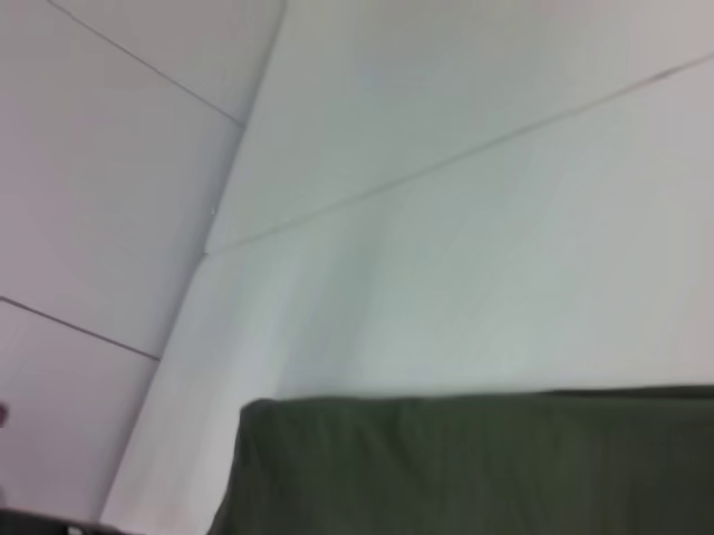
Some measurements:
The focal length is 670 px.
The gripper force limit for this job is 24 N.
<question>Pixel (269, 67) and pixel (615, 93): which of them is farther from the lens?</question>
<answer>pixel (269, 67)</answer>
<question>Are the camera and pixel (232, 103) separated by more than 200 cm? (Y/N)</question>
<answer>N.</answer>
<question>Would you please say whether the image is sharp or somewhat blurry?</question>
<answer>The image is somewhat blurry, with soft edges and little fine detail.</answer>
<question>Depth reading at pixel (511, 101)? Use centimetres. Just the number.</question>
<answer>55.7</answer>
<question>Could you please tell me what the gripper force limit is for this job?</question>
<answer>24 N</answer>
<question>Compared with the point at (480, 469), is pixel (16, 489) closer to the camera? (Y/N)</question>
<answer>N.</answer>
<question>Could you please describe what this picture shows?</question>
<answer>A piece of dark green fabric lies at the bottom of the view against pale, smooth panels crossed by thin seam lines.</answer>
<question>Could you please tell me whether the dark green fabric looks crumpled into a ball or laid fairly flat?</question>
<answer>The part in view looks laid fairly flat.</answer>
